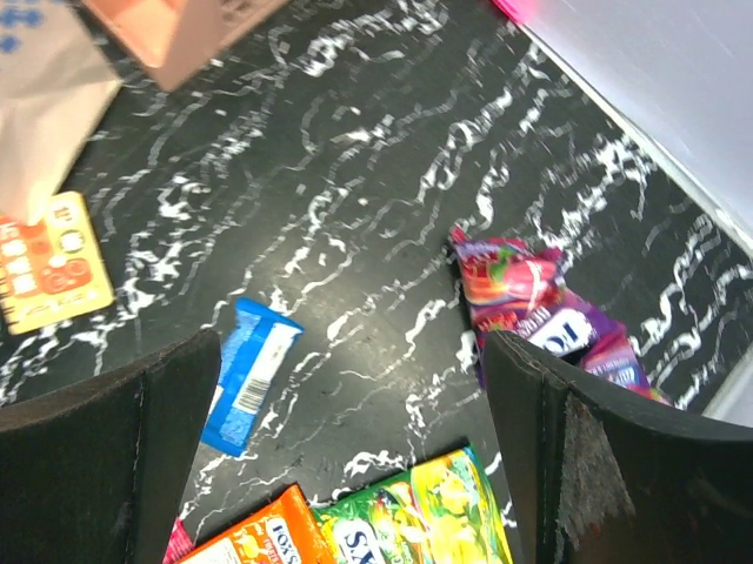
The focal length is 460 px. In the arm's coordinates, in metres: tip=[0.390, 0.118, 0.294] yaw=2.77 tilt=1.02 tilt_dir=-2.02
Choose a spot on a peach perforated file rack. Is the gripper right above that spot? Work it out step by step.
Peach perforated file rack: pixel (173, 35)
Spot straight below the gripper: (321, 344)
Offset right in the picture ≈ -0.124 m
Offset up in the picture ≈ 0.245 m
Picture right, in the arm's axes = (cos(yaw), sin(yaw)) = (cos(2.77), sin(2.77)) = (-0.932, 0.363)
Picture up, in the arm's axes = (-sin(yaw), cos(yaw)) = (-0.363, -0.932)
Move = offset right × picture right + offset up × picture up = -0.124 × (-0.932, 0.363) + 0.245 × (-0.363, -0.932) = (0.027, -0.273) m
Target = tip + move = (0.390, 0.118) + (0.027, -0.273) = (0.417, -0.155) m
Distance to move = √(0.027² + (-0.273)²) = 0.274 m
Lined up (within 0.02 m)? 0.274 ≥ 0.02, so no
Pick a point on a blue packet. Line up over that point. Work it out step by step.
Blue packet: pixel (262, 337)
Spot straight below the gripper: (321, 344)
Offset right in the picture ≈ -0.050 m
Offset up in the picture ≈ 0.005 m
Picture right, in the arm's axes = (cos(yaw), sin(yaw)) = (cos(2.77), sin(2.77)) = (-0.932, 0.363)
Picture up, in the arm's axes = (-sin(yaw), cos(yaw)) = (-0.363, -0.932)
Move = offset right × picture right + offset up × picture up = -0.050 × (-0.932, 0.363) + 0.005 × (-0.363, -0.932) = (0.045, -0.023) m
Target = tip + move = (0.390, 0.118) + (0.045, -0.023) = (0.435, 0.095) m
Distance to move = √(0.045² + (-0.023)²) = 0.051 m
Lined up before moving (within 0.02 m)? 0.051 ≥ 0.02, so no
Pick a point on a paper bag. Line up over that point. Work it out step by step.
Paper bag: pixel (59, 85)
Spot straight below the gripper: (321, 344)
Offset right in the picture ≈ -0.208 m
Offset up in the picture ≈ 0.199 m
Picture right, in the arm's axes = (cos(yaw), sin(yaw)) = (cos(2.77), sin(2.77)) = (-0.932, 0.363)
Picture up, in the arm's axes = (-sin(yaw), cos(yaw)) = (-0.363, -0.932)
Move = offset right × picture right + offset up × picture up = -0.208 × (-0.932, 0.363) + 0.199 × (-0.363, -0.932) = (0.122, -0.261) m
Target = tip + move = (0.390, 0.118) + (0.122, -0.261) = (0.512, -0.143) m
Distance to move = √(0.122² + (-0.261)²) = 0.288 m
Lined up before moving (within 0.02 m)? 0.288 ≥ 0.02, so no
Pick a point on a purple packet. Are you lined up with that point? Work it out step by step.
Purple packet: pixel (562, 328)
Spot straight below the gripper: (321, 344)
Offset right in the picture ≈ 0.211 m
Offset up in the picture ≈ 0.013 m
Picture right, in the arm's axes = (cos(yaw), sin(yaw)) = (cos(2.77), sin(2.77)) = (-0.932, 0.363)
Picture up, in the arm's axes = (-sin(yaw), cos(yaw)) = (-0.363, -0.932)
Move = offset right × picture right + offset up × picture up = 0.211 × (-0.932, 0.363) + 0.013 × (-0.363, -0.932) = (-0.201, 0.064) m
Target = tip + move = (0.390, 0.118) + (-0.201, 0.064) = (0.189, 0.182) m
Distance to move = √((-0.201)² + 0.064²) = 0.211 m
Lined up (within 0.02 m)? 0.211 ≥ 0.02, so no
